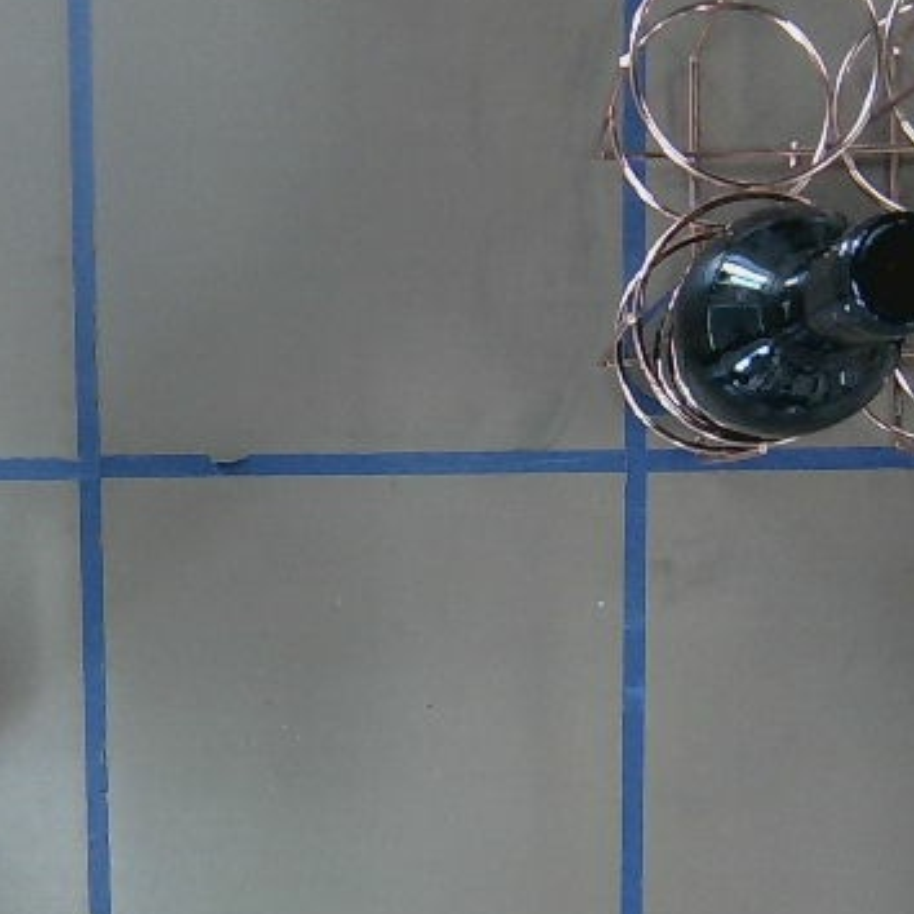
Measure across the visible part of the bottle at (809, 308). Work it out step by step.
Physical span ≈ 6.7 cm
Opposite edges: (718, 239), (892, 372)
Span in pixels = √((892 - 718)² + (372 - 239)²) = 219 px
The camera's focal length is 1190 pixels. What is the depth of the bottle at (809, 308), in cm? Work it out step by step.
Depth = focal length × physical span / span in pixels = 1190 × 6.7 / 219 = 36.4 cm
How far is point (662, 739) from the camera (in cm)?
54.1
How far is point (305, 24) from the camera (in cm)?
51.8
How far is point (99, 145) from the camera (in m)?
0.523
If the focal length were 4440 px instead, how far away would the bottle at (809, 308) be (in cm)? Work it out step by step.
Depth = focal length × physical span / span in pixels = 4440 × 6.7 / 219 = 135.8 cm
